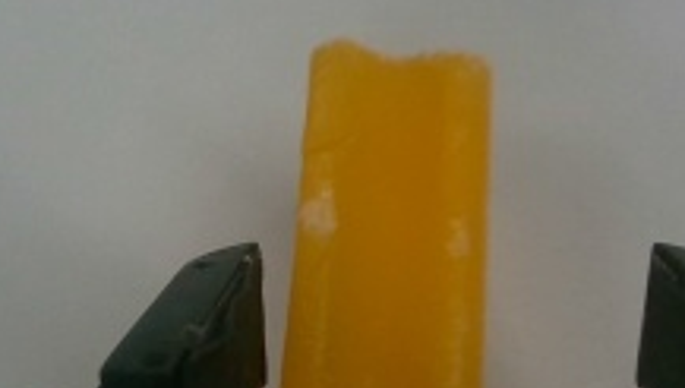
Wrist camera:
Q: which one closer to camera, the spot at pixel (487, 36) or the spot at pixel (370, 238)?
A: the spot at pixel (370, 238)
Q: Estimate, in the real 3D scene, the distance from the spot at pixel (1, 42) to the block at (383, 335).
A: 5.6 inches
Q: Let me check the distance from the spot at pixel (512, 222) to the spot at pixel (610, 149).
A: 1.2 inches
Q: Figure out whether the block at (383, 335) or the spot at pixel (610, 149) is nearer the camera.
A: the block at (383, 335)
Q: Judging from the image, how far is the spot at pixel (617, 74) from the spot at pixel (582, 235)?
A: 1.7 inches
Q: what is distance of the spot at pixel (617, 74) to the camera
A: 6.9 inches
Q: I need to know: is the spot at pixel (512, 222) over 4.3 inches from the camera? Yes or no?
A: yes
